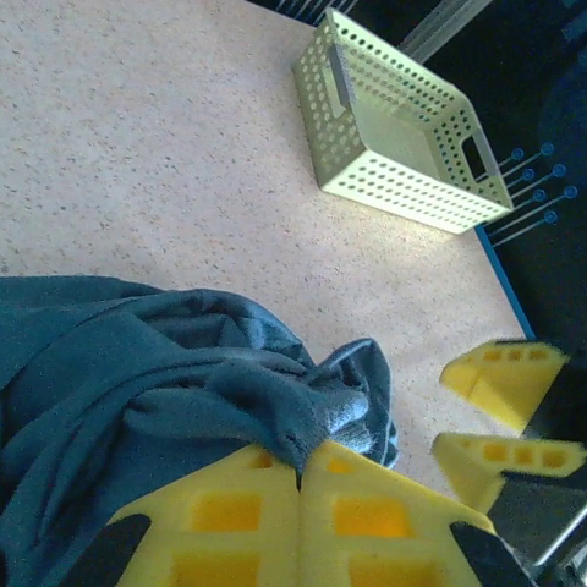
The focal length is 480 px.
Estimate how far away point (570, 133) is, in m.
0.671
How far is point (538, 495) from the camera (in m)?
0.195
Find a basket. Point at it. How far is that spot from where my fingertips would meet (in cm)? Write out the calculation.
Where the fingertips would meet: at (298, 467), depth ≈ 9.3 cm
Basket: at (399, 146), depth ≈ 68.4 cm
Ahead = object depth - fingertip depth = 68.4 - 9.3 = 59.1 cm
Right of the fingertips ≈ 15.3 cm
Down from the fingertips ≈ -24.5 cm
Straight-line distance = √(ahead² + right² + down²) = √(59.1² + 15.3² + (-24.5)²) = 65.8 cm
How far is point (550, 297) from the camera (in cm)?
71.3
